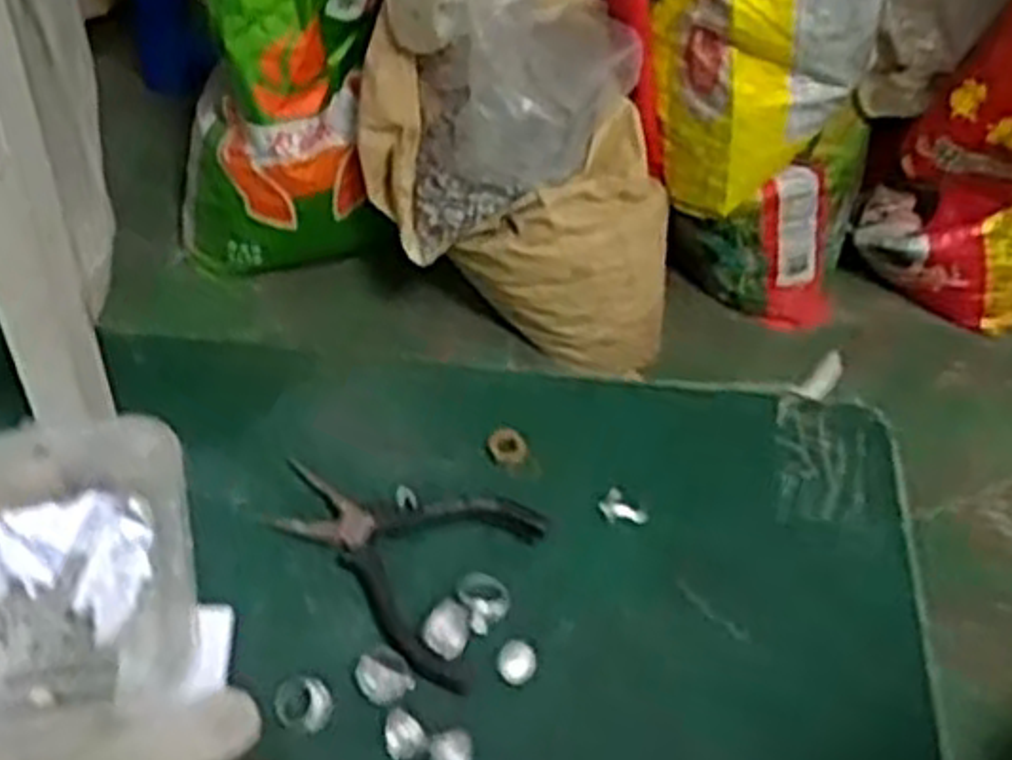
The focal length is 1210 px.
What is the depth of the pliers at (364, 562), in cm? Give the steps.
Edge pixels: (291, 459), (463, 692)
True size across the view ≈ 14.7 cm
Size in pixels = sqrt((463 - 291)^2 + (692 - 459)^2) = 290 px
Distance from the camera = focal length * true size / size in pixels = 1210 * 14.7 / 290 = 61.3 cm
